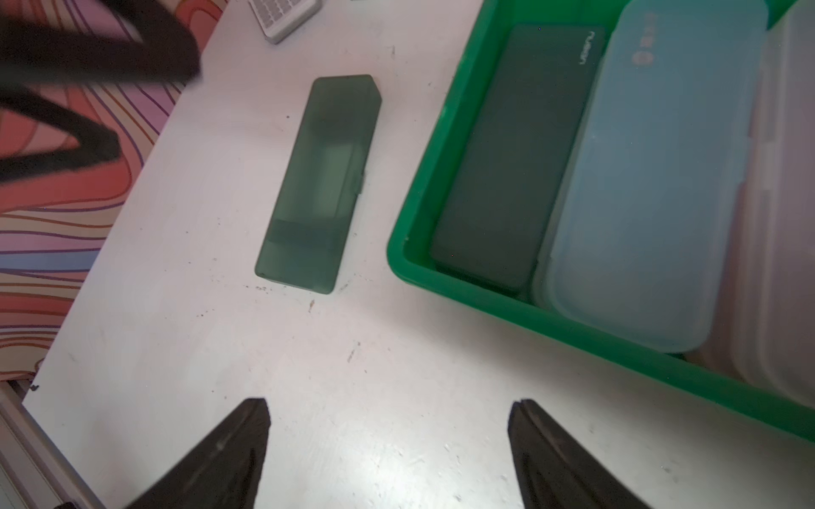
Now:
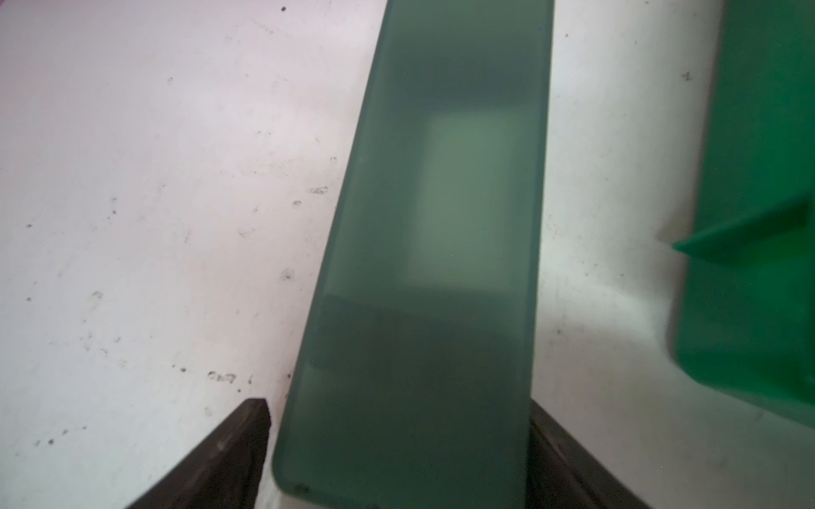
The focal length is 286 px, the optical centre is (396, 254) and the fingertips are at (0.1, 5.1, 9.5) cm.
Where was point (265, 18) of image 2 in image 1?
[279, 122]
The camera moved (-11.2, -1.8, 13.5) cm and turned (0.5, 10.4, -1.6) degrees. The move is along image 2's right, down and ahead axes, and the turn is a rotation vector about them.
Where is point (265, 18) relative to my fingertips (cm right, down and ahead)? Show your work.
Match in image 1: (279, 122)
Lens distortion: small
With the camera's turn undone = (279, 122) rotated by (-0.5, -10.4, 1.6) degrees = (218, 108)
Disparity in y = 108 - 18 = 90 px
Pixels from centre = 108 - 254 = -146 px
Depth = (focal length * move down - pixels from centre * move ahead) / disparity = (286 * (-1.8) - (-146) * 13.5) / 90 = (-514.8 - (-1971)) / 90 = 1456.2 / 90 = 16.2 cm
Right of the camera: about -7.5 cm
Down from the camera: about -12.5 cm
From the fingertips = (right, down, depth) - fingertips = (-7.5, -12.5, 16.2) - (0.1, 5.1, 9.5) = (-7.6, -17.6, 6.7) cm
Is that point where the fingertips would close? no
